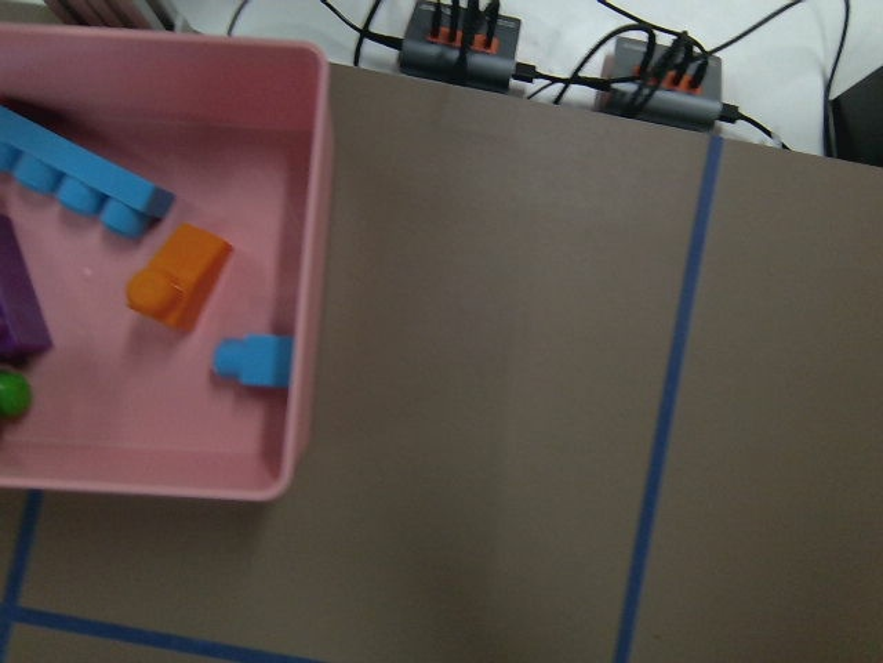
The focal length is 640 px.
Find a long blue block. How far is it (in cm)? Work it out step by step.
Pixel: (50, 165)
Endpoints: (62, 202), (88, 150)
Size in the image = sqrt((88 - 62)^2 + (202 - 150)^2) = 58 px
Real size ≈ 3.7 cm
Distance = focal length * real size / size in the image = 640 * 3.7 / 58 = 40.8 cm
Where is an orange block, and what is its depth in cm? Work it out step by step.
Pixel: (170, 290)
Endpoints: (154, 317), (200, 228)
Size in the image = sqrt((200 - 154)^2 + (317 - 228)^2) = 100 px
Real size ≈ 6.5 cm
Distance = focal length * real size / size in the image = 640 * 6.5 / 100 = 41.6 cm
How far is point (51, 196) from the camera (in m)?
0.427
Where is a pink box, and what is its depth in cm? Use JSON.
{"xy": [218, 118], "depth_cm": 42.4}
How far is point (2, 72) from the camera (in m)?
0.380
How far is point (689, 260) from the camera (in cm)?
43.8
